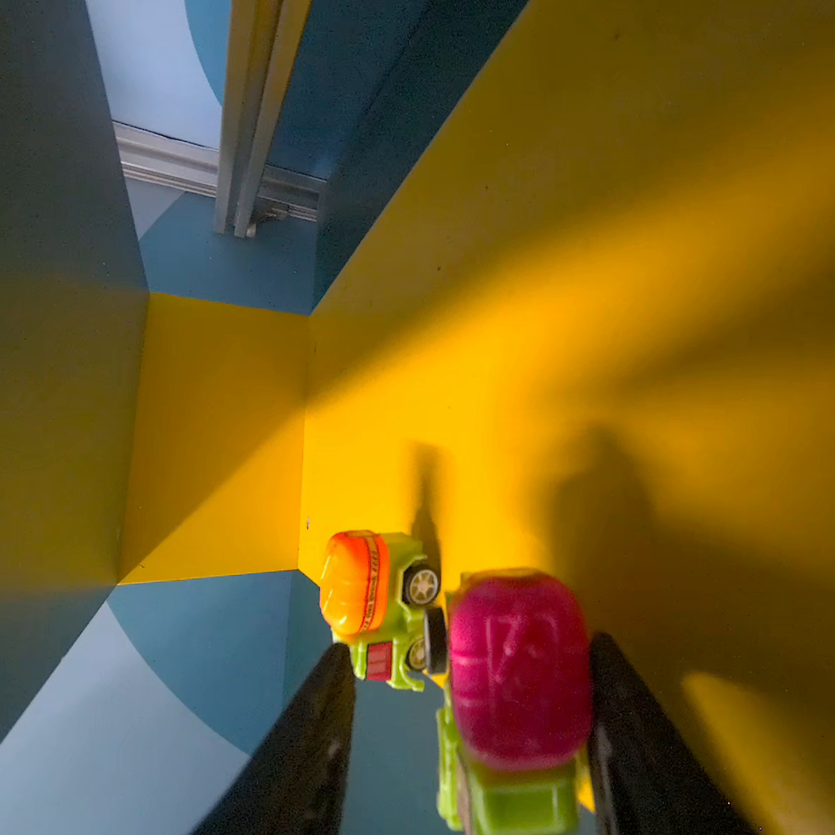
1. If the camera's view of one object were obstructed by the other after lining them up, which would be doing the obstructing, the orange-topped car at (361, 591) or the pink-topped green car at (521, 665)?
the pink-topped green car
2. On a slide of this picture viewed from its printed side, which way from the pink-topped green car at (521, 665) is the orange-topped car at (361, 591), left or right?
left
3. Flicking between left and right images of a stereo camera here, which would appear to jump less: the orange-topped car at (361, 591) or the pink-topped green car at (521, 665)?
the orange-topped car
